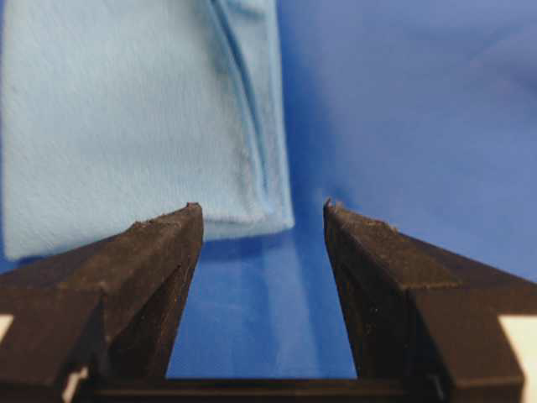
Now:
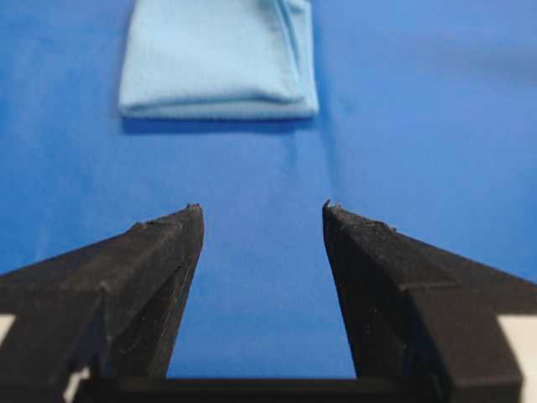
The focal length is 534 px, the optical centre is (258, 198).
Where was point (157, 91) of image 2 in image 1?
[52, 236]
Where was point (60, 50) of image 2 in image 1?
out of view
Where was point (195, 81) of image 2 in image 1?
[105, 206]
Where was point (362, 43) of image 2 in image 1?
[358, 61]
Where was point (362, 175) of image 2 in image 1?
hidden
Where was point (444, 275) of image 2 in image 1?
on the gripper
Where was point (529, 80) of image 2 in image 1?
out of view
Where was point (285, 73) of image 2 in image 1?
[242, 169]
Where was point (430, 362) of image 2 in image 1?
on the gripper
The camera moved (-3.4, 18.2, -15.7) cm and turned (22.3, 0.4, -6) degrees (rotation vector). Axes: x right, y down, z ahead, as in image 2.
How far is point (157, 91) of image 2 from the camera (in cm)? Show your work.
Same point in image 1: (52, 236)
Lens distortion: small
Corrected for the turn = (52, 236) rotated by (-22.3, -0.4, 6) degrees = (11, 437)
Parallax in y = 437 − 91 = 346 px
Pixels from centre = 437 − 198 = 239 px
Depth = (focal length × move down − pixels from centre × move ahead) ÷ parallax = (534 × 18.2 − 239 × (-15.7)) ÷ 346 = (9718.8 − (-3752.3)) ÷ 346 = 13471.1 ÷ 346 = 38.9 cm
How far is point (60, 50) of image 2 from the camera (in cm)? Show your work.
Same point in image 1: out of view, so can't triangulate
Depth ≈ 44.2 cm
